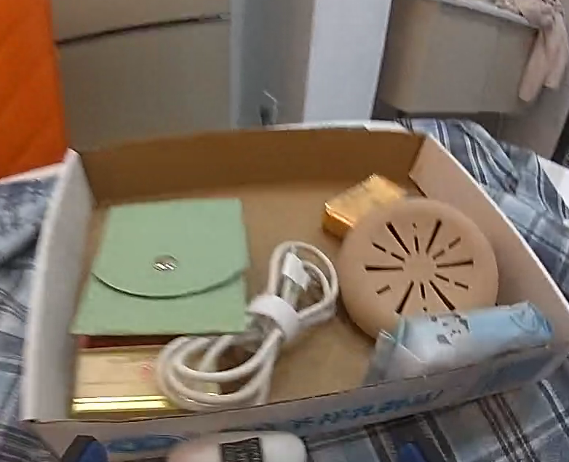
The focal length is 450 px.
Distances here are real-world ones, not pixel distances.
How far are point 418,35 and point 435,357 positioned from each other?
4.288 feet

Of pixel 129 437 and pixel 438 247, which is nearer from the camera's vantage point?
pixel 129 437

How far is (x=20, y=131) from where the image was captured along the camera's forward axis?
0.347m

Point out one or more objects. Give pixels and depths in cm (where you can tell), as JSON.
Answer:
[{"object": "white cable", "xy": [251, 341]}, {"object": "beige round disc", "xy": [420, 265], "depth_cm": 21.4}, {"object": "green pouch", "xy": [164, 272], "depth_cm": 18.6}, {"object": "cardboard box", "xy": [56, 304], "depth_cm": 17.3}, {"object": "blue tissue pack", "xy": [463, 333], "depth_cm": 16.0}]

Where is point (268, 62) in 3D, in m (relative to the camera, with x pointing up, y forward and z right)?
(0.534, 1.341, -0.040)

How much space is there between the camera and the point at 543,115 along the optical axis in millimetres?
1715

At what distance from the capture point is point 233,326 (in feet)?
0.549

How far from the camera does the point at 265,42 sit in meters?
1.328

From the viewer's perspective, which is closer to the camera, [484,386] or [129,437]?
[129,437]

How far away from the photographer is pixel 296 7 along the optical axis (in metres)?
1.118

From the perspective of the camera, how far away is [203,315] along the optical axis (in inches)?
6.70

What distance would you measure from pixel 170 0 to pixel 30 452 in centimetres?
88.6

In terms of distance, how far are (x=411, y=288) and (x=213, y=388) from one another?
11.3 centimetres

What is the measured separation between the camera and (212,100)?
99.4 centimetres

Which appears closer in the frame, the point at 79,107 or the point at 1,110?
the point at 1,110

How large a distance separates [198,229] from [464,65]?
1430 mm

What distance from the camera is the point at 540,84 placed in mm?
1477

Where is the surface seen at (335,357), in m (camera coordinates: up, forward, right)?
(-0.058, 0.200, 0.024)
